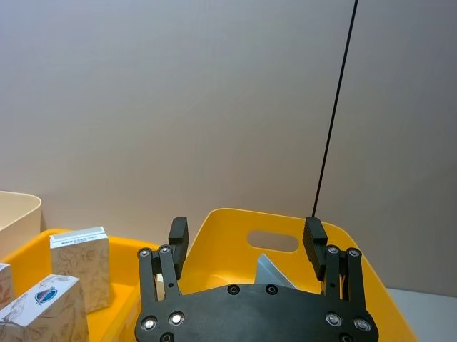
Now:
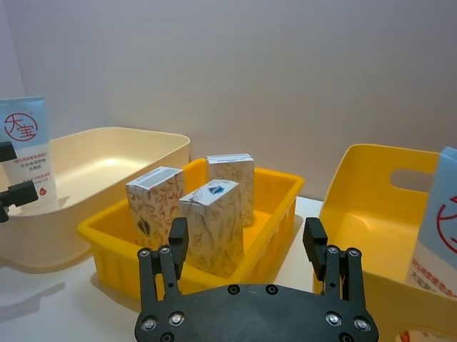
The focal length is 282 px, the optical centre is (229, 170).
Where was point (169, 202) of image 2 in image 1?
out of view
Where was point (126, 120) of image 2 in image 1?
out of view
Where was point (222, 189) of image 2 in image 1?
[54, 292]
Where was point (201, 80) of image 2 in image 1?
[55, 136]
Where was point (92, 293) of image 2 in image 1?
out of view
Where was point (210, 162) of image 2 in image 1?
[52, 245]
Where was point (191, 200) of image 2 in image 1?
[5, 320]
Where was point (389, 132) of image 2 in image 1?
[245, 195]
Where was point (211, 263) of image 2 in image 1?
out of view
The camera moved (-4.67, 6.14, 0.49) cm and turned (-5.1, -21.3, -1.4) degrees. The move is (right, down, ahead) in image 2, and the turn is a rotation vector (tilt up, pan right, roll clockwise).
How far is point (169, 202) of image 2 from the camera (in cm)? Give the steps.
In image 1: out of view, so can't triangulate
Depth ~ 32.1 cm
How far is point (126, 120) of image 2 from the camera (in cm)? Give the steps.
In image 1: out of view, so can't triangulate
Depth ~ 63.3 cm
